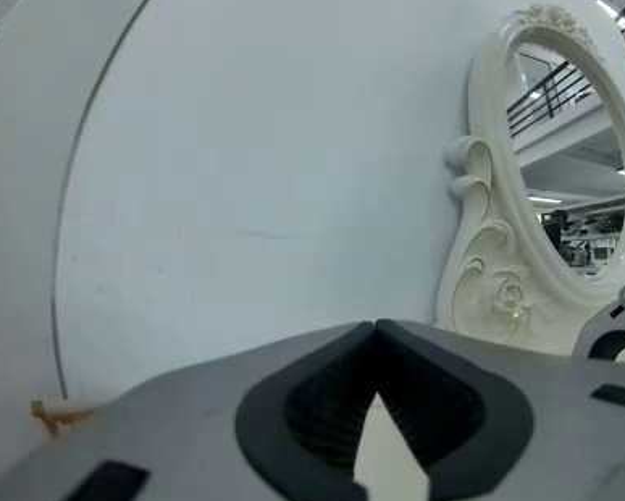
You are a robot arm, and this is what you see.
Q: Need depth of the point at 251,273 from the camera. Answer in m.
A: 0.368 meters
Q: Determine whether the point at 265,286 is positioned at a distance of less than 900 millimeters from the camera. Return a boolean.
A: true
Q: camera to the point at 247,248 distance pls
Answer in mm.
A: 367 millimeters
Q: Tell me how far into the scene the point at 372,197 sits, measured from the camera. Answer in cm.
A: 34.5 centimeters
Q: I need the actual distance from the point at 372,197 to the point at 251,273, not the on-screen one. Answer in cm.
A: 20.9 centimeters
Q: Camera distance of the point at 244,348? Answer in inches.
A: 14.7 inches
